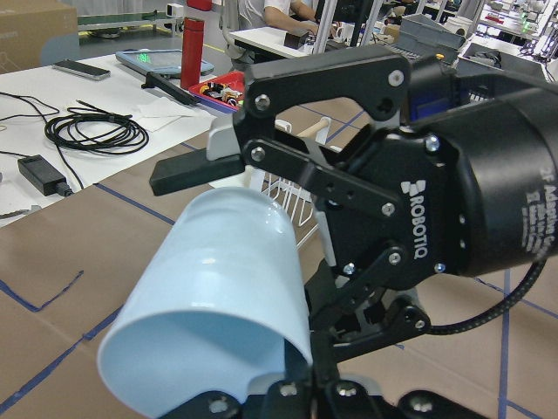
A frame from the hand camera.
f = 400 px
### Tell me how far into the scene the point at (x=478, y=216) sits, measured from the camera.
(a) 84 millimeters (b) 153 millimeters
(b)

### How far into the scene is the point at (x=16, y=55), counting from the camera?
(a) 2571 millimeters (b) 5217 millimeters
(a)

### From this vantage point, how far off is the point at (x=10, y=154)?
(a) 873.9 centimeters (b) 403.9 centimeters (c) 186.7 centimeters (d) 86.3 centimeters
(d)

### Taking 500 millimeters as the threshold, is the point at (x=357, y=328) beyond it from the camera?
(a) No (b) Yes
(a)

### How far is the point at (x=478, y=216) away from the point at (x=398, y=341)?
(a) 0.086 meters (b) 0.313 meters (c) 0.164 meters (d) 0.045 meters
(a)

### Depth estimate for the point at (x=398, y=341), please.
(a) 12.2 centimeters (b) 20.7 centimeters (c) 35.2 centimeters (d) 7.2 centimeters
(b)

